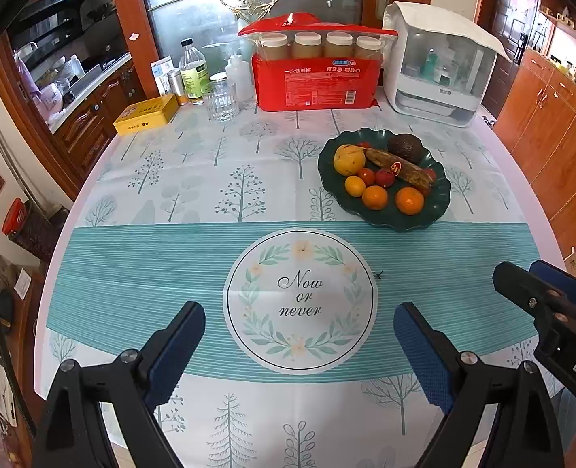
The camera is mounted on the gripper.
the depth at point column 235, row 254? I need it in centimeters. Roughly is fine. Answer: About 36cm from the camera.
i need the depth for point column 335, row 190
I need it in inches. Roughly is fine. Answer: Looks like 15in.
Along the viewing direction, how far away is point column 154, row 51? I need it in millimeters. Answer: Somewhere near 514mm.
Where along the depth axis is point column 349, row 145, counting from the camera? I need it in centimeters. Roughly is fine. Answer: Somewhere near 39cm.
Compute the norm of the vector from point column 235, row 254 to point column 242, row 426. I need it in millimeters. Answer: roughly 238mm
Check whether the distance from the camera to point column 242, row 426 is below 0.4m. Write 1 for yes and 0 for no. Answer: 1
